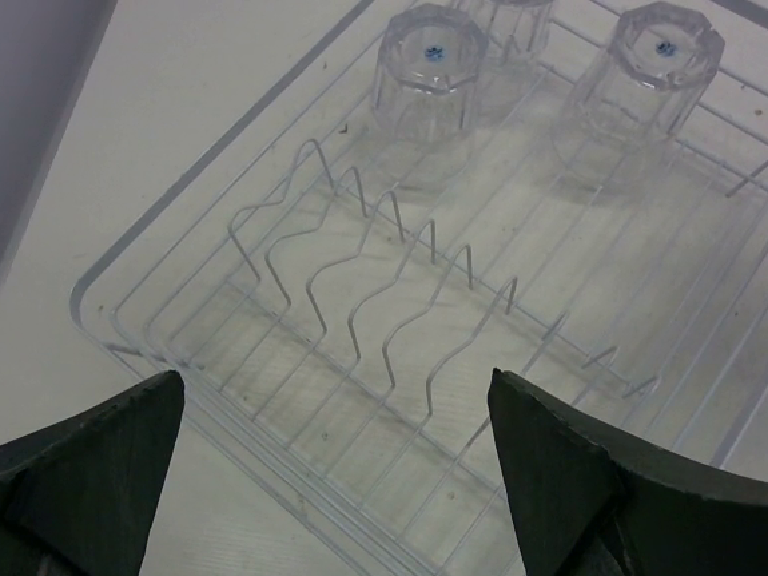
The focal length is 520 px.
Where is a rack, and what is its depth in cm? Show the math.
Position in the image: (334, 317)
Edges: (292, 117), (664, 445)
Apparent size = sqrt((664 - 292)^2 + (445 - 117)^2) = 496 px
True size: about 37.3 cm
Depth = focal length * true size / apparent size = 520 * 37.3 / 496 = 39.1 cm
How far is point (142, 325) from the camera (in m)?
0.383
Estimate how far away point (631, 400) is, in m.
0.358
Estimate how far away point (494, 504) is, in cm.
34.0
